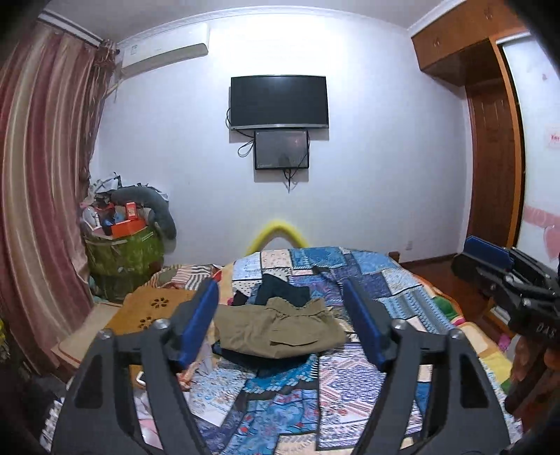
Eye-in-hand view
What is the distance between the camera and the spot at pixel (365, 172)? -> About 163.0 cm.
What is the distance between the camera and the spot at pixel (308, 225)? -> About 172.2 cm.
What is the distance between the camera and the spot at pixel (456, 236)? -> About 188.1 cm.
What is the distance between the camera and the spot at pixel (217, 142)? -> About 150.9 cm.
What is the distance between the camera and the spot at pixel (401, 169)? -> About 164.0 cm.
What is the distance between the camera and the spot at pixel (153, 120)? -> About 140.9 cm.
